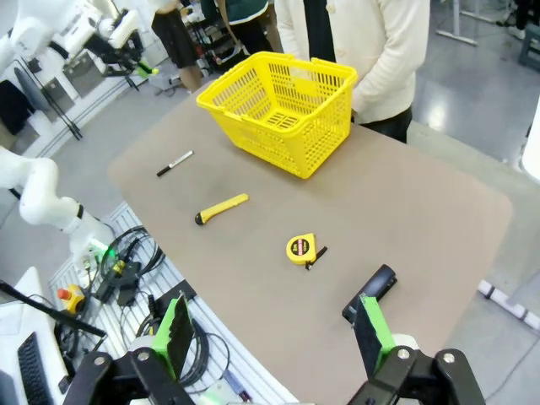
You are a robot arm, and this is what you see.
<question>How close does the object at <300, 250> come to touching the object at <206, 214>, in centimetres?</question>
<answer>18.2 cm.</answer>
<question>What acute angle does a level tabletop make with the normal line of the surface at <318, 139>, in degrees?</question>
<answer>8°.</answer>
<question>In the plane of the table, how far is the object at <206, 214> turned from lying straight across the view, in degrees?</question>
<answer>26°.</answer>
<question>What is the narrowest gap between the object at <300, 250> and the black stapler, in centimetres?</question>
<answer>11.8 cm.</answer>
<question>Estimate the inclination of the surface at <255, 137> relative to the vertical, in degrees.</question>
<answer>8°.</answer>
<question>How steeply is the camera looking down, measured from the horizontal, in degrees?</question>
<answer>50°.</answer>
